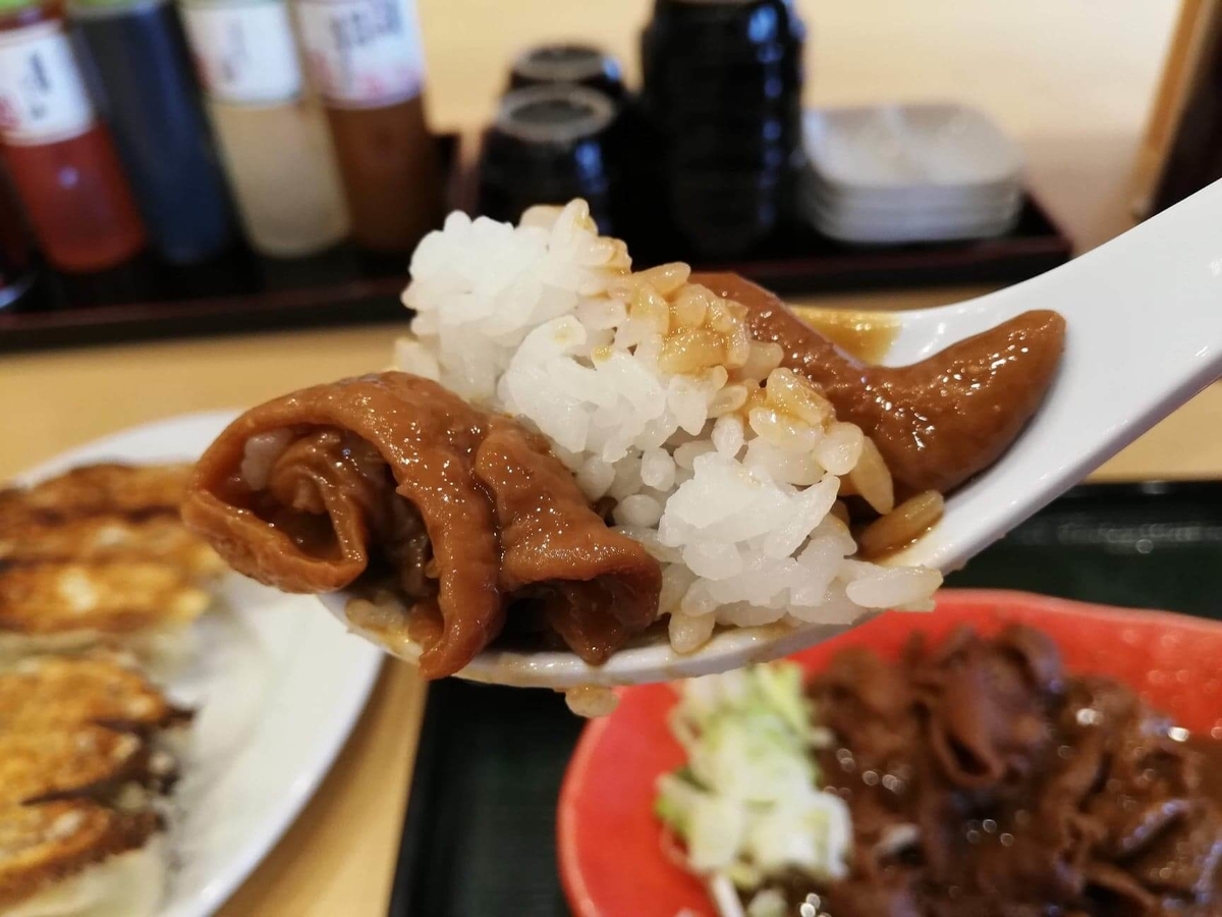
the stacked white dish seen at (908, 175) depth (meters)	0.541
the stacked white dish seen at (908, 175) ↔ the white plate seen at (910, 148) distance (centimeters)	2.8
